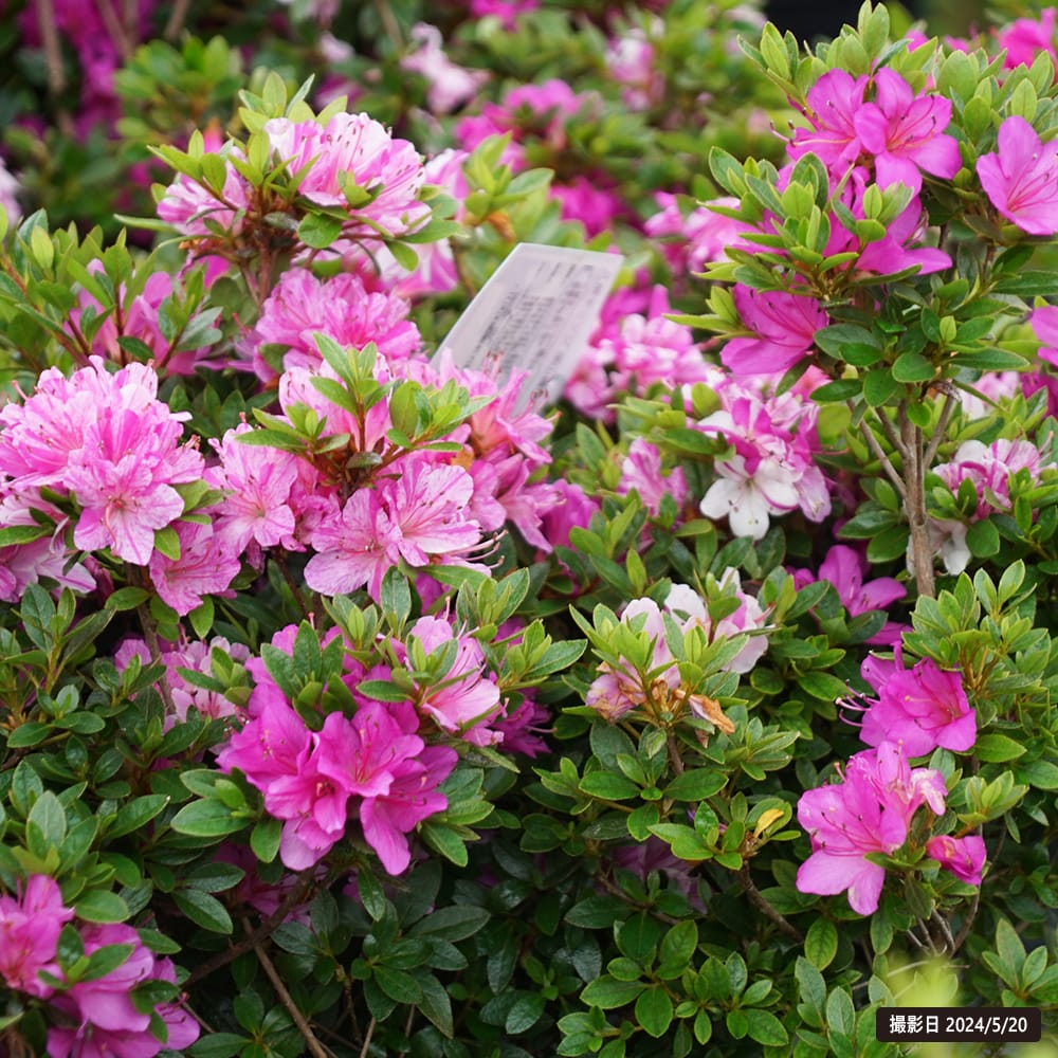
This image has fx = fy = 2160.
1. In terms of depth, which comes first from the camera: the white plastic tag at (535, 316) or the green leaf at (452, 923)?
The green leaf
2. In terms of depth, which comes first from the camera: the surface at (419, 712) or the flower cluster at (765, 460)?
The surface at (419, 712)
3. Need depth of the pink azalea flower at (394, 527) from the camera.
72.0 cm
